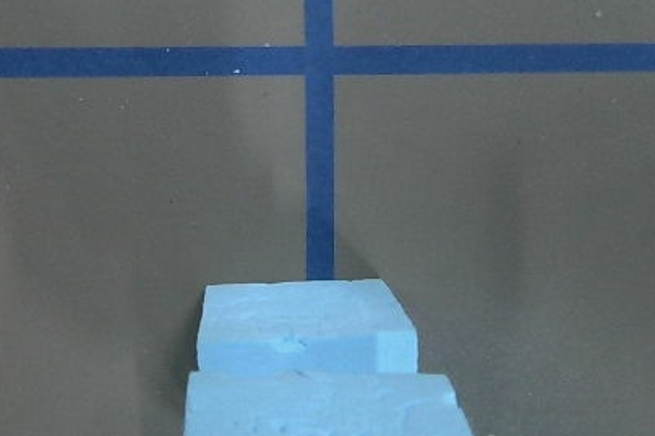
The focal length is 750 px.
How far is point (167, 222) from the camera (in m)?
0.262
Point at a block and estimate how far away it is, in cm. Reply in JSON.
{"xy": [291, 326], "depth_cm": 22.2}
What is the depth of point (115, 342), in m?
0.264
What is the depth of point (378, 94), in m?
0.263
